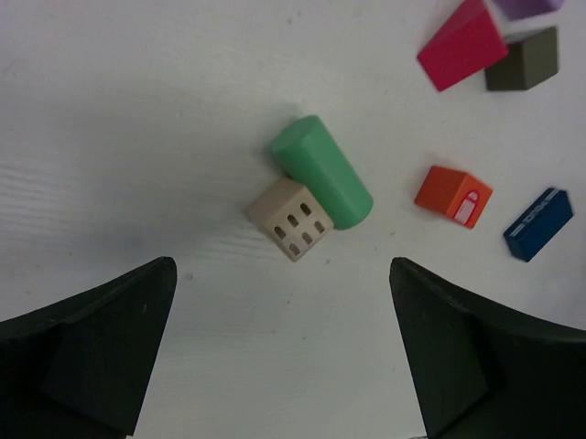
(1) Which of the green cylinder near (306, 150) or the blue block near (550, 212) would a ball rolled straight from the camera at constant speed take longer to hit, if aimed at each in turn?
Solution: the blue block
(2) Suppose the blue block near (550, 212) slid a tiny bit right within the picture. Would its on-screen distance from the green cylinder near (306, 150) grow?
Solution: yes
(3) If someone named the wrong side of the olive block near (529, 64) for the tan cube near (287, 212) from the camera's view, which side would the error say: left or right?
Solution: right
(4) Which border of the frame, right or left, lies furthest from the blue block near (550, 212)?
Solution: left
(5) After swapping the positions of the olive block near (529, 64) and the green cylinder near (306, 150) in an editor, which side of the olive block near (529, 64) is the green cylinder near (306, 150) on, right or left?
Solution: right
